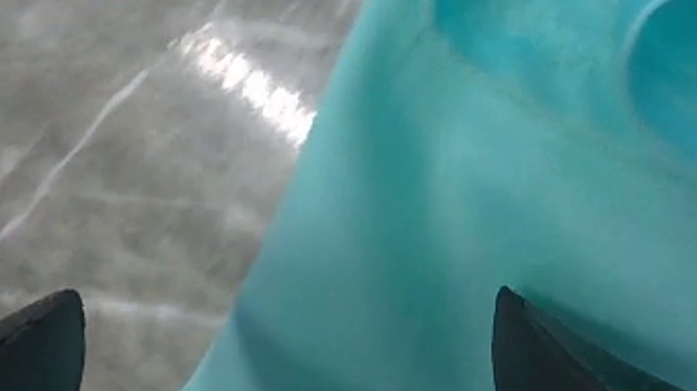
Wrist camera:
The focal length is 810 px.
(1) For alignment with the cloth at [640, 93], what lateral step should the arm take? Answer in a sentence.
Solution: The left/right gap between the gripper fingers and the cloth measures 0.057 m to the right.
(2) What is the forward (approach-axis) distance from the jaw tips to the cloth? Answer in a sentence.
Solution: Along where the gripper points, the separation between its tips and the cloth is 0.016 m.
